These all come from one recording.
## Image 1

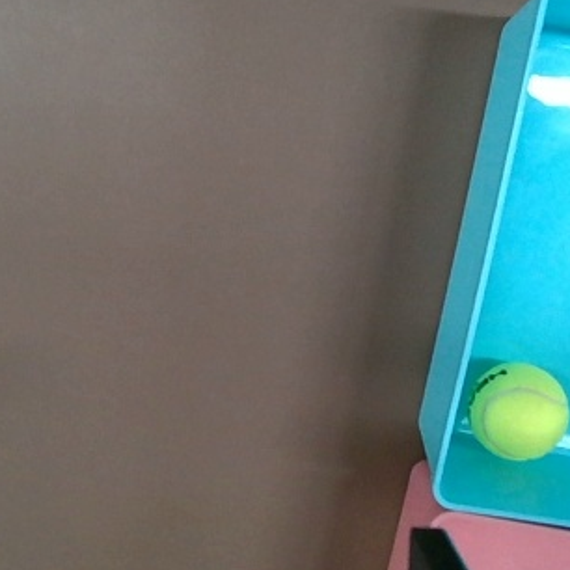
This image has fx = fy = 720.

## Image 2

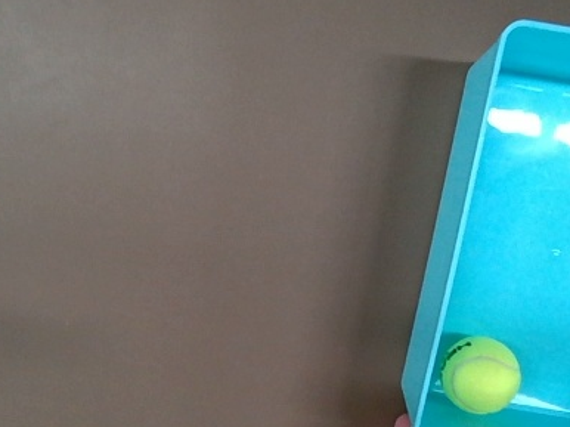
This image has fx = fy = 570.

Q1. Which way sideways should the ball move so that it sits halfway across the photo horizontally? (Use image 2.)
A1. left

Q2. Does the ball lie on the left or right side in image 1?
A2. right

